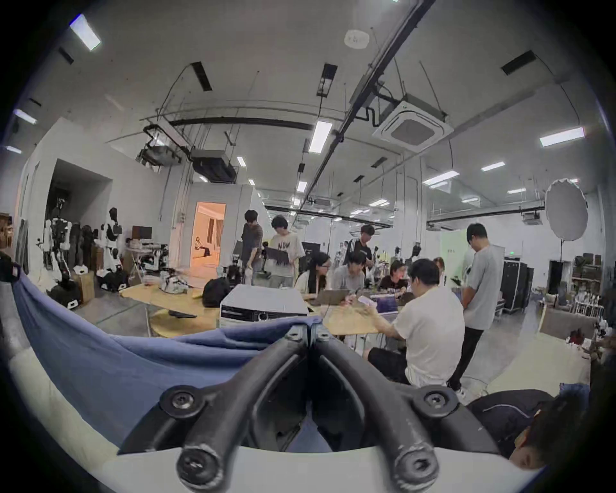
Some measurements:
Prompt: I need the depth offset of pixel x=164, y=172 relative to pixel x=398, y=283, please. Report lengths in feet. Just the number.
Response: 7.6

Prompt: I need the depth offset of pixel x=312, y=231 relative to pixel x=439, y=346, please. Report lengths in feet. Just the number.
Response: 24.2

Prompt: I need the depth offset of pixel x=282, y=242 relative to pixel x=393, y=375, please. Report lengths in feet. Just the number.
Response: 5.6

Prompt: Distance of pixel x=229, y=179 from the lens (feet)? Just the number.
Response: 17.8

Prompt: Please compute the straight-line distance between pixel x=282, y=242 and pixel x=398, y=283. Report lengths in feet. Just the number.
Response: 5.6

